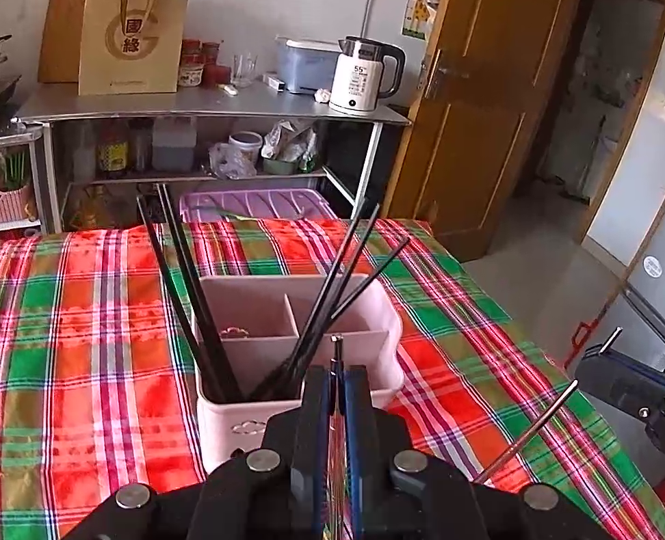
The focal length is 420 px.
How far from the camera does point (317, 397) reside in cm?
10.2

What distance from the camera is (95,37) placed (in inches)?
35.79

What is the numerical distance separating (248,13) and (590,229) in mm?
2621

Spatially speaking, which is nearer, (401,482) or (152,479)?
(401,482)

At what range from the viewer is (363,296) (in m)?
0.349

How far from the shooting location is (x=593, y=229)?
2.600 m

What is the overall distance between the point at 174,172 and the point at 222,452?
131.0cm

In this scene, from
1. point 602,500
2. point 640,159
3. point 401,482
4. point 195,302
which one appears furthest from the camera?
point 640,159

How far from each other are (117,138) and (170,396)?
47.49 inches

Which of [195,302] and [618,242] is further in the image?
[618,242]

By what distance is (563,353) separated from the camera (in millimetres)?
1669

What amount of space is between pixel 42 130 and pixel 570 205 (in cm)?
386.5

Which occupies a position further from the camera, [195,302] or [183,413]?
[183,413]

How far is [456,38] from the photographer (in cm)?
120.6

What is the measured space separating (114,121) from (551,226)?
9.313ft

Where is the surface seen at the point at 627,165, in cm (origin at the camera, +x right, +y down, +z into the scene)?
(197.1, -70.4, 225.2)

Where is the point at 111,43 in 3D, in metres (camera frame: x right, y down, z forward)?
(-0.631, -0.642, 0.947)

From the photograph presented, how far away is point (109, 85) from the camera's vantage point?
1021 millimetres

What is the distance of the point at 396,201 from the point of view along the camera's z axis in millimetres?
1543

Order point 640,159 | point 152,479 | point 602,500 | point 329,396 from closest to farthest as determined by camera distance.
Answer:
point 329,396
point 152,479
point 602,500
point 640,159

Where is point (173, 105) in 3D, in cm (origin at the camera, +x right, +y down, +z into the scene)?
(-44.1, -45.4, 104.2)

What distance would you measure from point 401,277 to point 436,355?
0.488ft

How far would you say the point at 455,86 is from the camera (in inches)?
52.64
